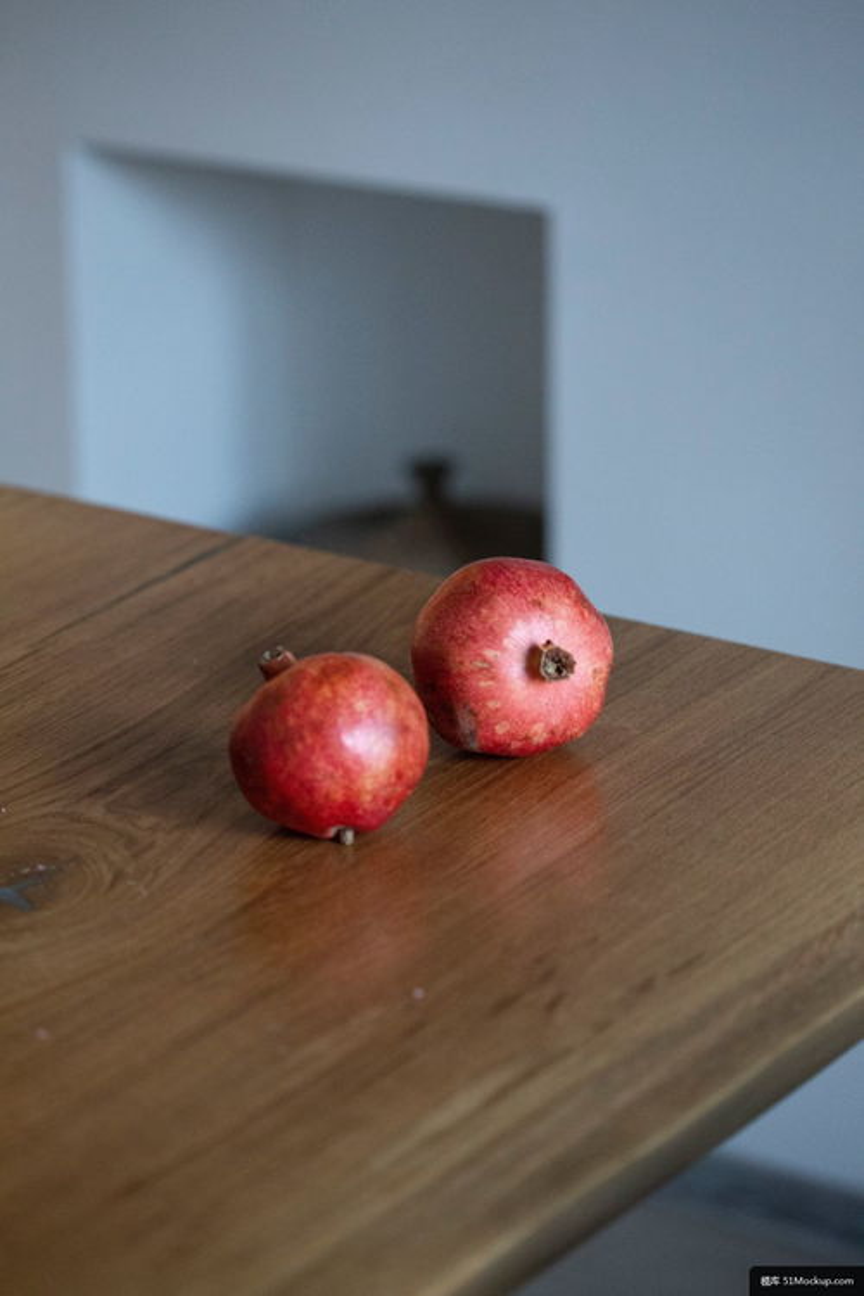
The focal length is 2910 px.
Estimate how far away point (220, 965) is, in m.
1.18
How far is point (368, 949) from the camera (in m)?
1.19
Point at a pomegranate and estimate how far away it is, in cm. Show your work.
Location: (510, 657)
Endpoints: (439, 586), (584, 730)
Size in the image = √((584 − 439)² + (730 − 586)²) = 204 px
True size ≈ 9.0 cm
Distance = focal length × true size ÷ size in the image = 2910 × 9.0 ÷ 204 = 128.4 cm
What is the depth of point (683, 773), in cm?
128.6
